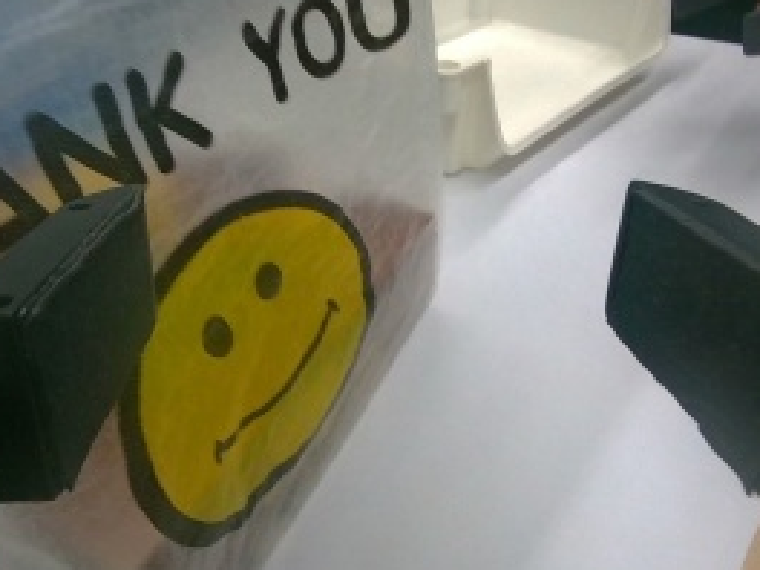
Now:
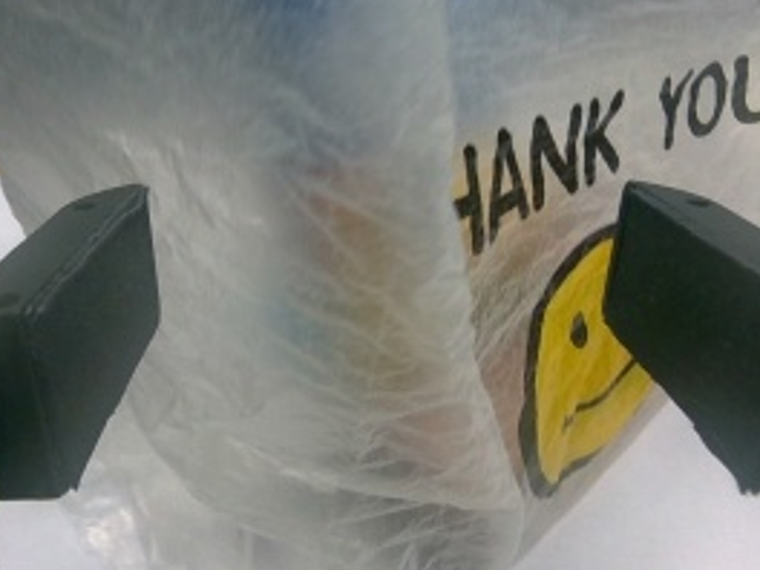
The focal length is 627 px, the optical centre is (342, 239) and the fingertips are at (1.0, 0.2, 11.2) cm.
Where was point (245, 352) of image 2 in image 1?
out of view
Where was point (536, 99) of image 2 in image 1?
[16, 95]
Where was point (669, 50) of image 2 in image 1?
out of view
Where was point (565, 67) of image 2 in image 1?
[56, 44]
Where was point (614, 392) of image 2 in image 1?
[299, 383]
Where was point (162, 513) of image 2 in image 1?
out of view
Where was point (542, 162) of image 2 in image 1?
[69, 166]
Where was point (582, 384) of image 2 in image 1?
[244, 393]
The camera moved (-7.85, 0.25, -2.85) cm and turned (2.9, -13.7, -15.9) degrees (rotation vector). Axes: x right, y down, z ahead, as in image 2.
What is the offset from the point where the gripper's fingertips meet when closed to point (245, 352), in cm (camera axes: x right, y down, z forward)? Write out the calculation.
Same point in image 1: out of view, so can't triangulate
Estimated depth ≈ 16.4 cm
Right of the camera = (x − centre x) × depth ÷ focal length = (245 − 342) × 16.4 ÷ 627 = -2.5 cm
Down from the camera = (y − centre y) × depth ÷ focal length = (352 − 239) × 16.4 ÷ 627 = 3.0 cm
Offset = (right, down, depth) − fingertips = (-2.5, 3.0, 16.4) − (1.0, 0.2, 11.2) = (-3.5, 2.8, 5.2) cm
Between the fingers? no
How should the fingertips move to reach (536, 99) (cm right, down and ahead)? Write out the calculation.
Same point in image 1: (16, 95)
Lens distortion: small
With the camera's turn undone = (16, 95) rotated by (-2.9, 13.7, 15.9) degrees = (231, 81)
Shift in x = 231 − 536 = -305 px
Pixels from centre = 231 − 342 = -111 px
Depth = (focal length × move right − pixels from centre × move ahead) ÷ shift = (627 × (-7.85) − (-111) × (-2.85)) ÷ (-305) = (-4921.95 − 316.35) ÷ (-305) = -5238.3 ÷ (-305) = 17.2 cm
Right of the camera = (x − centre x) × depth ÷ focal length = (536 − 342) × 17.2 ÷ 627 = 5.3 cm
Down from the camera = (y − centre y) × depth ÷ focal length = (99 − 239) × 17.2 ÷ 627 = -3.8 cm
Offset = (right, down, depth) − fingertips = (5.3, -3.8, 17.2) − (1.0, 0.2, 11.2) = (4.3, -4.0, 6.0) cm
Between the fingers? no
